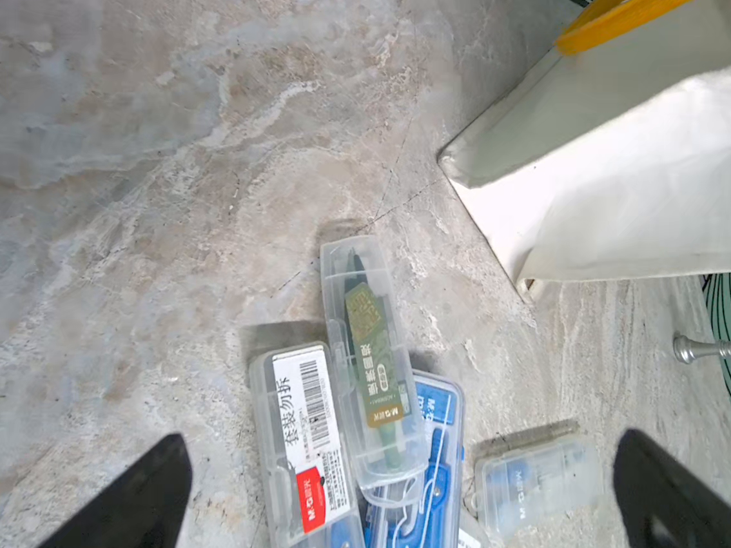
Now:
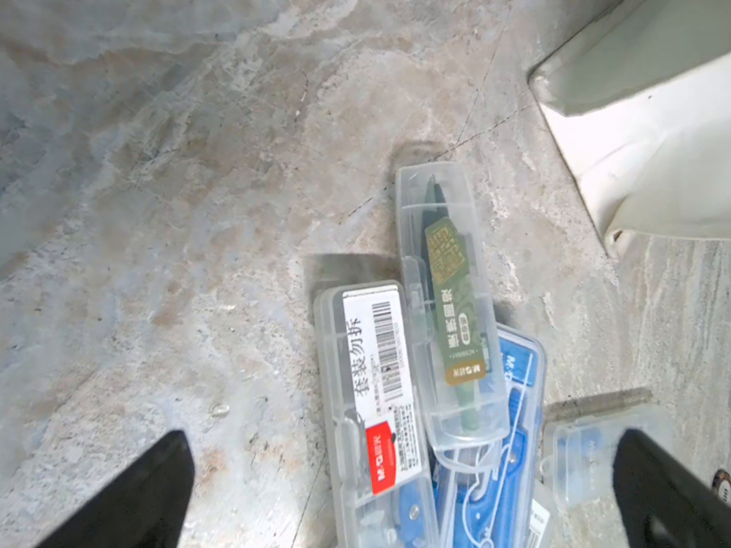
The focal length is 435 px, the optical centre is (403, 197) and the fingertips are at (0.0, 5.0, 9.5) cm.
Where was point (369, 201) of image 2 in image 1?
[298, 275]
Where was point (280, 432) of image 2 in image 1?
[222, 488]
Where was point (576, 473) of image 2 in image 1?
[506, 504]
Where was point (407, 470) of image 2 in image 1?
[336, 510]
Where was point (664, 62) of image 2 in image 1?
[544, 140]
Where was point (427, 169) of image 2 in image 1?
[347, 243]
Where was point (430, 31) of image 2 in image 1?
[346, 128]
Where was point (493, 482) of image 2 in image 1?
[420, 515]
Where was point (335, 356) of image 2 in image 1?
[267, 413]
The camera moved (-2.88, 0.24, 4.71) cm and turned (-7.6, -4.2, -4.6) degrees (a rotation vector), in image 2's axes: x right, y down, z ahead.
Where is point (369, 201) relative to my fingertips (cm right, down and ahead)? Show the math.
Same point in image 1: (298, 275)
Lens distortion: small
Without the rotation = (298, 275) rotated by (7.6, 4.2, 4.6) degrees = (329, 209)
Parallax in x = 329 - 369 = -40 px
Pixels from centre = 329 - 403 = -74 px
Depth = (focal length * move right - pixels from centre * move ahead) / parallax = (435 * (-2.88) - (-74) * 4.71) / (-40) = (-1252.8 - (-348.54)) / (-40) = -904.26 / (-40) = 22.6 cm
Right of the camera = (x - centre x) * depth / focal length = (369 - 403) * 22.6 / 435 = -1.8 cm
Down from the camera = (y - centre y) * depth / focal length = (201 - 197) * 22.6 / 435 = 0.2 cm
Offset = (right, down, depth) - fingertips = (-1.8, 0.2, 22.6) - (0.0, 5.0, 9.5) = (-1.8, -4.8, 13.1) cm
Between the fingers? no
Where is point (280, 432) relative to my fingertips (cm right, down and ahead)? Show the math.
Same point in image 1: (222, 488)
Lens distortion: small, but non-square pixels can throw off triangulation
Depth by eye ≈ 18.9 cm
Right of the camera ≈ -5.3 cm
Down from the camera ≈ 9.5 cm
Offset = (right, down, depth) - fingertips = (-5.3, 9.5, 18.9) - (0.0, 5.0, 9.5) = (-5.3, 4.5, 9.4) cm
Between the fingers? no
